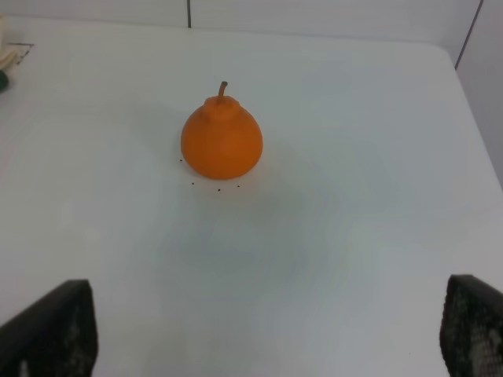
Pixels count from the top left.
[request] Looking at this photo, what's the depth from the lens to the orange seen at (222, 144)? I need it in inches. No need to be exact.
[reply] 17 in
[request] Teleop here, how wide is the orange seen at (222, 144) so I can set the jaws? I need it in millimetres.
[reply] 78 mm
